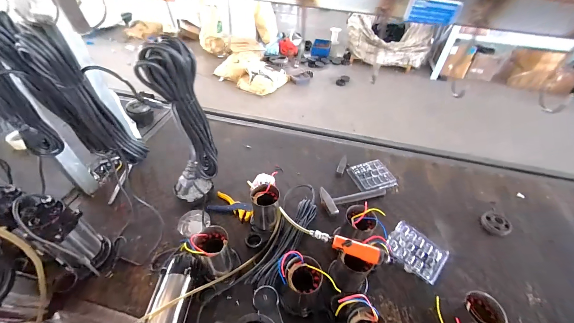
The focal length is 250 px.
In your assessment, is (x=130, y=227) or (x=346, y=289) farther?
(x=130, y=227)

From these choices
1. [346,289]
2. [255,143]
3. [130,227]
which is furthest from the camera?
[255,143]

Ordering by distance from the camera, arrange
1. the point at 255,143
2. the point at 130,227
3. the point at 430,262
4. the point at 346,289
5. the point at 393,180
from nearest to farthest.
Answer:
1. the point at 346,289
2. the point at 430,262
3. the point at 130,227
4. the point at 393,180
5. the point at 255,143

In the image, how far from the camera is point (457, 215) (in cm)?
97.0

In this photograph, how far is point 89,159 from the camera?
1014 mm

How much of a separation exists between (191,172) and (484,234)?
1029 mm

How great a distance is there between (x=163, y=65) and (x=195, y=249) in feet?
1.568

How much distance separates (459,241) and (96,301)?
3.969 ft

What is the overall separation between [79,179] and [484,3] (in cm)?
116.2

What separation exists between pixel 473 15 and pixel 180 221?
3.052ft

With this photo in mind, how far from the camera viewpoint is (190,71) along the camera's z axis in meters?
0.413

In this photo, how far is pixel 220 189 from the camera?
100.2cm

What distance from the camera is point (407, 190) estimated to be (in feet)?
3.448

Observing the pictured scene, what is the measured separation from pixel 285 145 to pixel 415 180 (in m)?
0.606

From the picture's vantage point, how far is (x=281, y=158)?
1.193m

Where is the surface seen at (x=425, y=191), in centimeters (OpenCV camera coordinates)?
(58.0, 12.6, 103.7)

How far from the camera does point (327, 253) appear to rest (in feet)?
2.660

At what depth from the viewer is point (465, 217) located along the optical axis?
95.4 centimetres

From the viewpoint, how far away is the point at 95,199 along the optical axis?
932mm

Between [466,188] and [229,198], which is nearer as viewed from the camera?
[229,198]

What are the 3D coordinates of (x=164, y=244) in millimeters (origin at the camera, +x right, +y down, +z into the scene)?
(-416, 280, 843)

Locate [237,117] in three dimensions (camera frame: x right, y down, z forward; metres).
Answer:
(-0.269, -0.241, 1.362)
